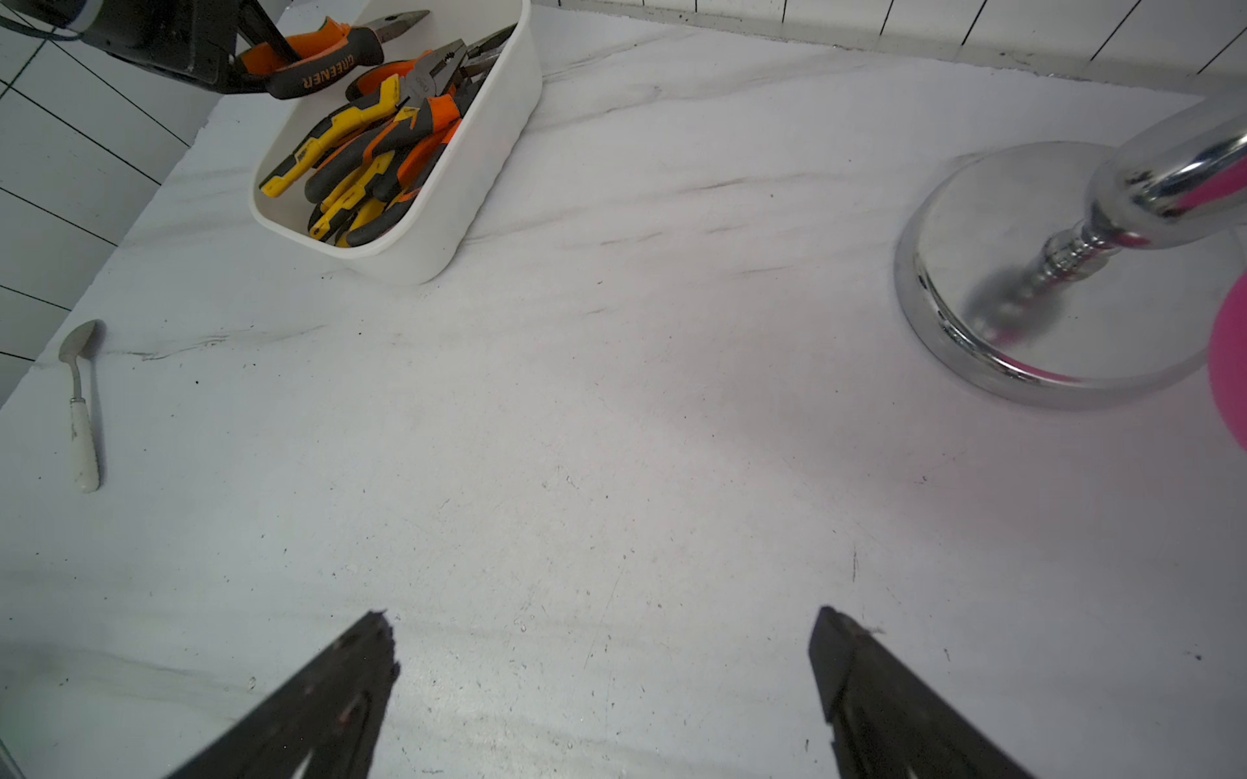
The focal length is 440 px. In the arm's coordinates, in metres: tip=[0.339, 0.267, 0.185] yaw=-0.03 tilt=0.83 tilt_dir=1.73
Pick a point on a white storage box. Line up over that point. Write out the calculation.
White storage box: pixel (409, 255)
Where the gripper would land: (664, 592)
Offset right in the image ≈ -0.169 m
Offset up in the image ≈ 0.203 m
Image right, in the arm's axes = (cos(yaw), sin(yaw)) = (cos(-0.03), sin(-0.03)) = (1.000, -0.030)
Image up, in the arm's axes = (-sin(yaw), cos(yaw)) = (0.030, 1.000)
Move = offset right × image right + offset up × image up = -0.169 × (1.000, -0.030) + 0.203 × (0.030, 1.000) = (-0.163, 0.208) m
Target = tip + move = (0.339, 0.267) + (-0.163, 0.208) = (0.176, 0.475) m
Length of the move = √((-0.163)² + 0.208²) = 0.264 m
Lined up before moving (within 0.02 m)? 0.264 ≥ 0.02, so no
